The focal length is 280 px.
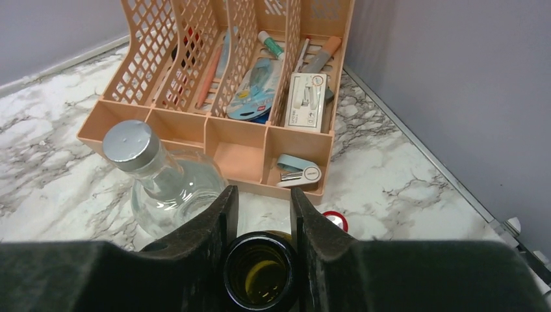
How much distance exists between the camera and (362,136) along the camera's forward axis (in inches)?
17.49

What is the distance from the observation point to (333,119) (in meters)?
0.355

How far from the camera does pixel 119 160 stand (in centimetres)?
17.6

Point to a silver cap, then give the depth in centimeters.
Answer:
(131, 145), 18.0 centimeters

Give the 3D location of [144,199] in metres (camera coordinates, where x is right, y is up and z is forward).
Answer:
(-0.115, -0.036, 0.243)

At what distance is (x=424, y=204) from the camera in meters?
0.391

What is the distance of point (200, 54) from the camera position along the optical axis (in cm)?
49.3

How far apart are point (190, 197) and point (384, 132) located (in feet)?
1.069

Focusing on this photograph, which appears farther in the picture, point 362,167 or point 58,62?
point 58,62

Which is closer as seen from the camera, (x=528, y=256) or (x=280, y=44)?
(x=528, y=256)

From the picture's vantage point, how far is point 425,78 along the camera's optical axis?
0.416 metres

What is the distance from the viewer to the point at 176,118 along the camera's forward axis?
0.382 meters

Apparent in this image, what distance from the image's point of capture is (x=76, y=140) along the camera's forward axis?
0.466 m

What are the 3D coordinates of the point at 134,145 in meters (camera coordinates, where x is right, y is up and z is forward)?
(-0.091, 0.008, 0.180)

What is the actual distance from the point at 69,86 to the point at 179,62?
0.261 metres

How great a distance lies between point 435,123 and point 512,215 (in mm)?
165

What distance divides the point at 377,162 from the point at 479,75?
165 mm

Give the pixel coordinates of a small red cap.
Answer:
(336, 221)

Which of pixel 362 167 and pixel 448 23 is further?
pixel 362 167
